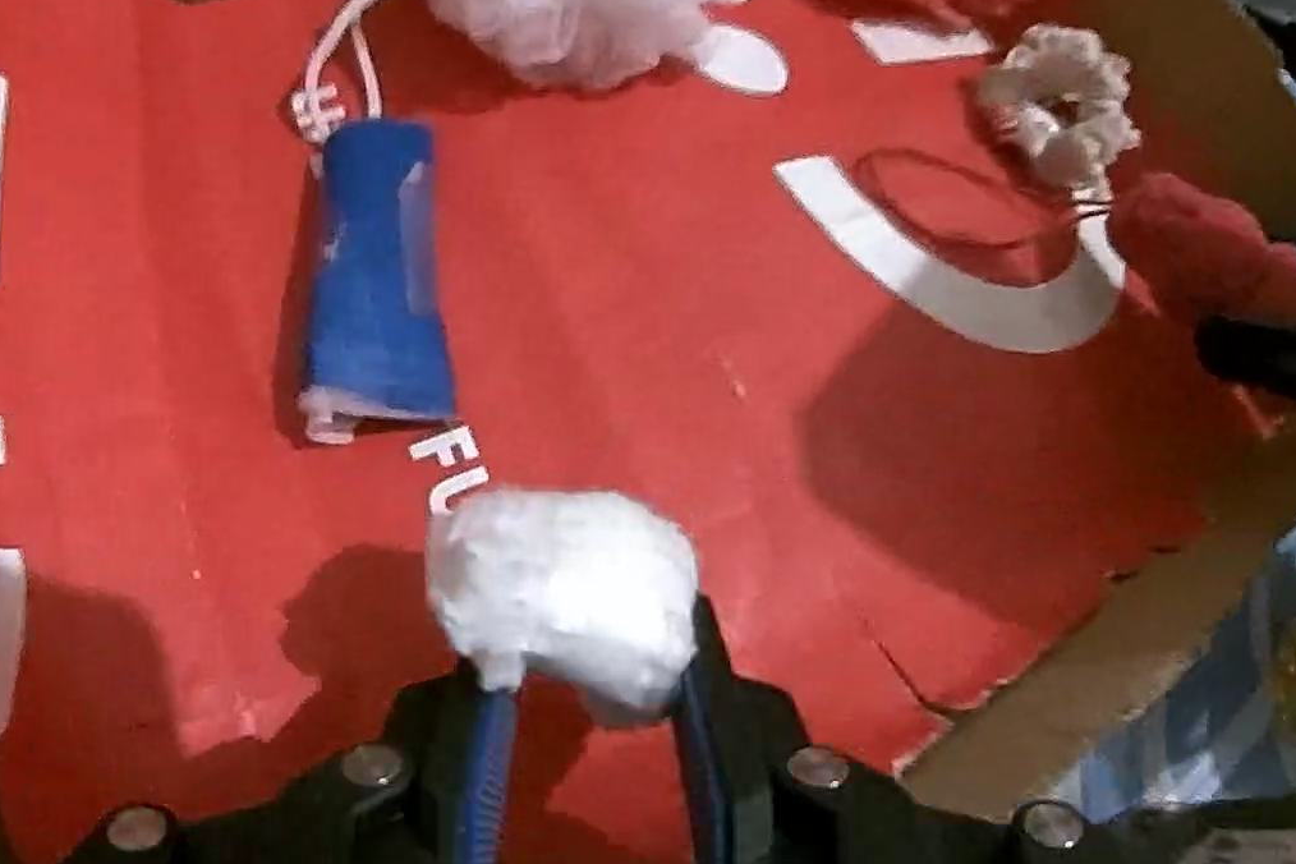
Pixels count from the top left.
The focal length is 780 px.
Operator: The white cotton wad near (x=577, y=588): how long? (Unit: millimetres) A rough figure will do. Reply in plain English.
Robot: It's 34 millimetres long.
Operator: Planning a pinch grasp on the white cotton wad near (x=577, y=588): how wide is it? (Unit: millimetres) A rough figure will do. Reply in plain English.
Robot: It's about 24 millimetres across.
